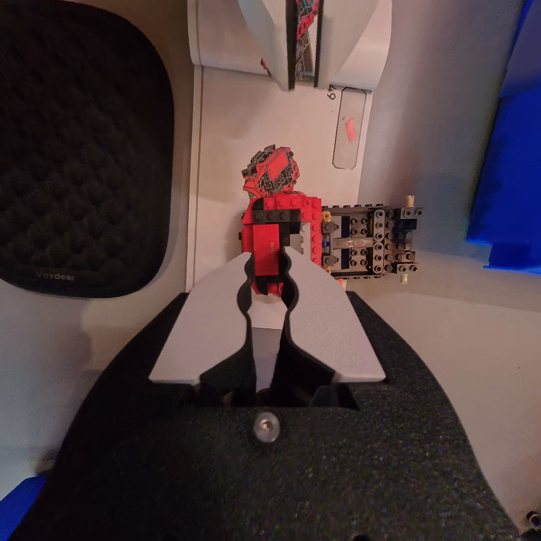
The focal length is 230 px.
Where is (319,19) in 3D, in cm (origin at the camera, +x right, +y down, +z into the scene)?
(1.6, -8.2, 7.4)

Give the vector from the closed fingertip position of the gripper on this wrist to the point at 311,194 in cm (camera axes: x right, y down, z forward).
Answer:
(3.3, -4.8, 2.9)

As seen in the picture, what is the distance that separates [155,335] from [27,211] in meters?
0.15

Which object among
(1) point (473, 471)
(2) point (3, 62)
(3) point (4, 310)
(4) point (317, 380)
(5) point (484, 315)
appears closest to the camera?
(1) point (473, 471)

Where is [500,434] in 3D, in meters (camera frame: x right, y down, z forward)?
(0.215, 0.154, 0.213)

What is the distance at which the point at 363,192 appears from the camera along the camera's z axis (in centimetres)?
17.6

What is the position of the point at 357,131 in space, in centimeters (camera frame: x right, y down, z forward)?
(6.5, -10.3, 16.9)

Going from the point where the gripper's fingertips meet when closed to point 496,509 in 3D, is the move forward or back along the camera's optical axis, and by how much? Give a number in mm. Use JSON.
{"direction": "back", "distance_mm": 102}

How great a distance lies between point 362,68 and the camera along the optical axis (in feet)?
0.51

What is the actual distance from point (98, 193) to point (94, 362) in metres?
0.13

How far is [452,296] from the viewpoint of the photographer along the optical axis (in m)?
0.19

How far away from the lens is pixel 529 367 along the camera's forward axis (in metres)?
0.20

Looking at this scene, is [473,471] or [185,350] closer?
[473,471]

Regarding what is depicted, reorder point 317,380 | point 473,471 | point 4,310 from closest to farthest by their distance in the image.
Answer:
1. point 473,471
2. point 317,380
3. point 4,310

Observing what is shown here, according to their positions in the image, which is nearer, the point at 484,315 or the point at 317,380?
the point at 317,380

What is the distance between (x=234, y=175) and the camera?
0.552ft

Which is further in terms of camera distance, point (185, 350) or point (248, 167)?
point (248, 167)

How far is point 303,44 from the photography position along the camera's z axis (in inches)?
5.74

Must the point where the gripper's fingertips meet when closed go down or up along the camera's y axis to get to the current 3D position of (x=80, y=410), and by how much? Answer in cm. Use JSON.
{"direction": "down", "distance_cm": 4.5}

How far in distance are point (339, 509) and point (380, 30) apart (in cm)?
23.9

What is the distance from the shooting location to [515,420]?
0.21m

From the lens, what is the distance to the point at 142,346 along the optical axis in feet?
0.24

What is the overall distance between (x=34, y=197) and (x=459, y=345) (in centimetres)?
34.1

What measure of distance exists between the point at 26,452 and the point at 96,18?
32.7cm

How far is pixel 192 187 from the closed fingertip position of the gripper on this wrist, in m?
0.08

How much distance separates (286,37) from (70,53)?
0.489ft

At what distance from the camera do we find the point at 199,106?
161 mm
